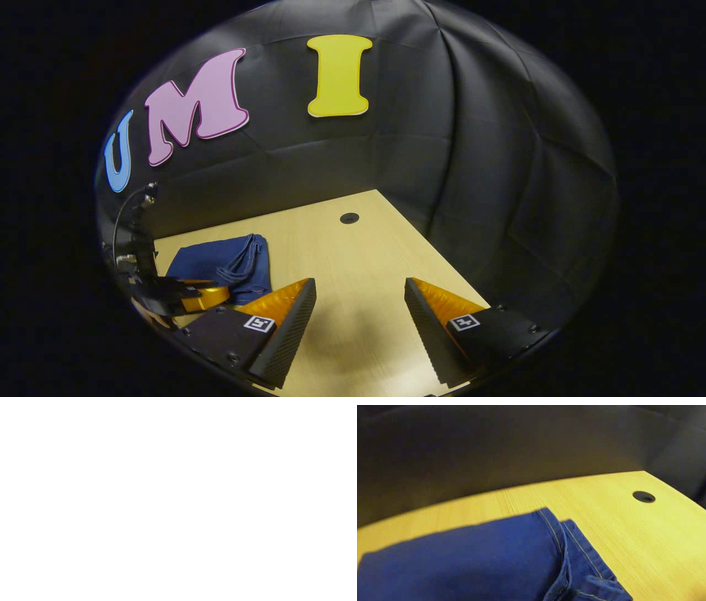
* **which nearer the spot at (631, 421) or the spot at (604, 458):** the spot at (631, 421)
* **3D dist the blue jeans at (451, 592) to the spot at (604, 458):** 41.3 centimetres
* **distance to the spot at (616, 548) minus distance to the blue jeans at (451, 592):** 6.3 centimetres
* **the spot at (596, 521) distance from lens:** 31.4 centimetres
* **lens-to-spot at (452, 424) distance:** 27.2 centimetres
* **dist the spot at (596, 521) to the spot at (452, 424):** 30.0 centimetres
